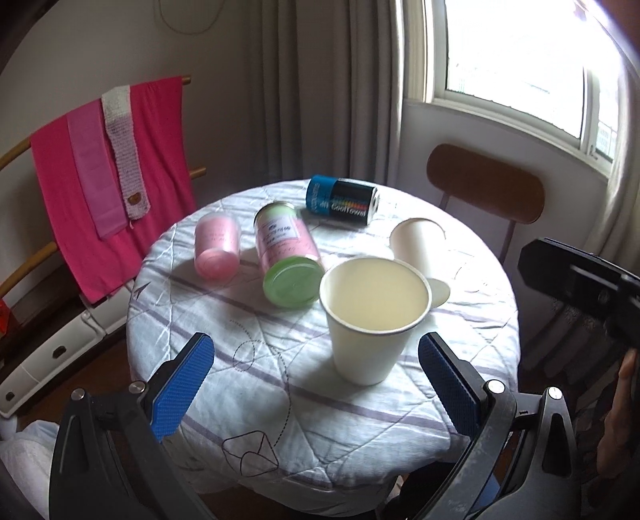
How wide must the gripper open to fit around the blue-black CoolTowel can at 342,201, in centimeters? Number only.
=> 6.9
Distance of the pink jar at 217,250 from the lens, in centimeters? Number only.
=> 25.8
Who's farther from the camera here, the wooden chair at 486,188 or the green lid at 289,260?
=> wooden chair
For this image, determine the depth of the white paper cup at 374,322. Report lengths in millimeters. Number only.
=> 192
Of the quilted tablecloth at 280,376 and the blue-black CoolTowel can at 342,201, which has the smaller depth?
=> quilted tablecloth
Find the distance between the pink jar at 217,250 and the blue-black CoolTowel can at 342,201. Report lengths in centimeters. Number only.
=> 20.3
